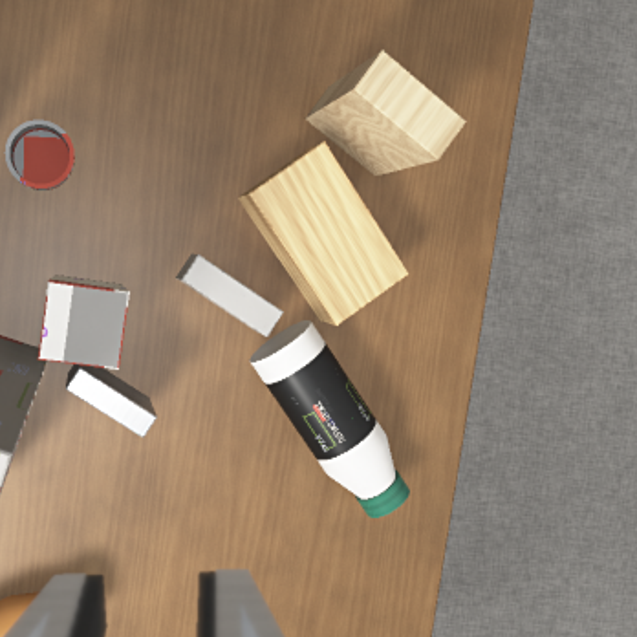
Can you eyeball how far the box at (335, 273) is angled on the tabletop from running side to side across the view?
56°
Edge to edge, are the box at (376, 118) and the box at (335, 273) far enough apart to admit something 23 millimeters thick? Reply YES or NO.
NO
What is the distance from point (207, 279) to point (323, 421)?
104 millimeters
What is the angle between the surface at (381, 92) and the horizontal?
0°
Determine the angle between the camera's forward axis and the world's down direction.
16°
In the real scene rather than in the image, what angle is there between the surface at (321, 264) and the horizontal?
0°
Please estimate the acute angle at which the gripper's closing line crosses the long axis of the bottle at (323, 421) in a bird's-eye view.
57°
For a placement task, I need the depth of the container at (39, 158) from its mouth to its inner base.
20 millimeters
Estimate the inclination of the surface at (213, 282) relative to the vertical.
89°
